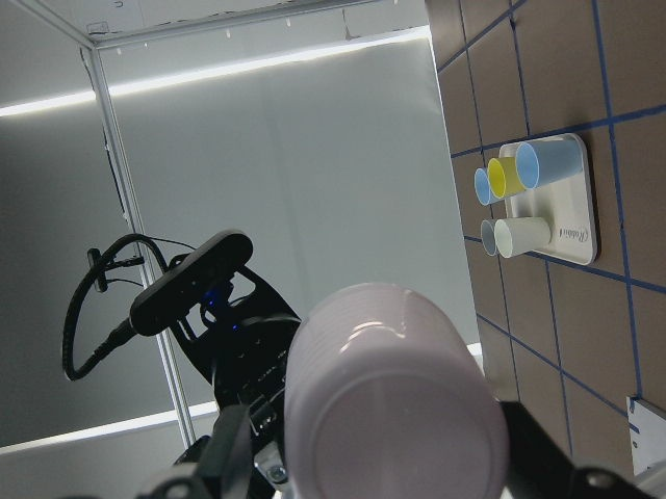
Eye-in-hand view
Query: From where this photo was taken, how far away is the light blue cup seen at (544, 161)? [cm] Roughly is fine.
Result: ~75 centimetres.
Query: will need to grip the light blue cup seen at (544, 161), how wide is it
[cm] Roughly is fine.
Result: ~7 centimetres.
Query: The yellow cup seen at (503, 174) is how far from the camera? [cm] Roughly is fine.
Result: ~89 centimetres.
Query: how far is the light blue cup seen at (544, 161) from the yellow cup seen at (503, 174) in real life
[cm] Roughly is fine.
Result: ~14 centimetres.
